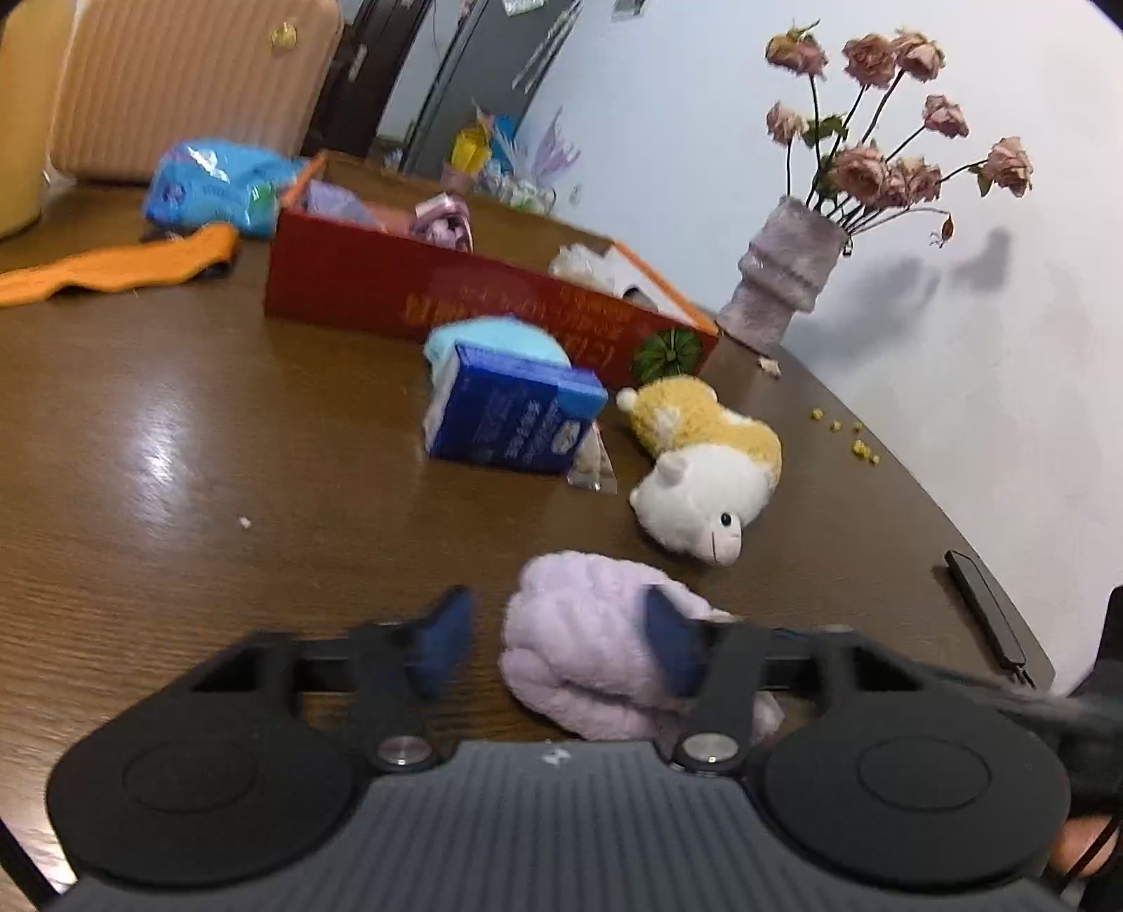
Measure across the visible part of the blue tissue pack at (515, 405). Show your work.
Actual span ≈ 5.5 cm
Opposite edges: (503, 467), (526, 358)
Apparent span = sqrt((526 - 503)^2 + (467 - 358)^2) = 111 px
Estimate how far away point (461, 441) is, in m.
0.239
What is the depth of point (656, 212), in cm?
138.1
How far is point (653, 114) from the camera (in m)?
1.434
